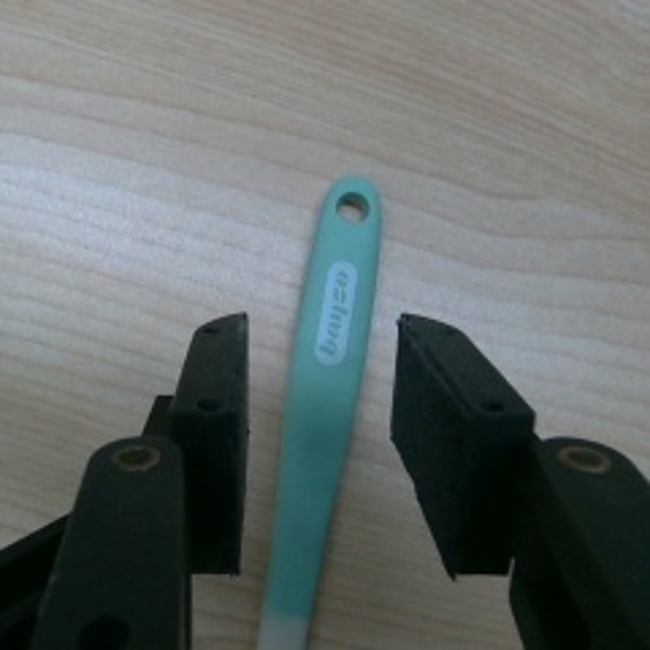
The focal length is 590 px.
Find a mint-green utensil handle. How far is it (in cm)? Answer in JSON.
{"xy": [326, 394], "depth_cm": 14.0}
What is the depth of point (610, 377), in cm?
14.7
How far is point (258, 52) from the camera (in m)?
0.153
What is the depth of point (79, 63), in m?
0.153
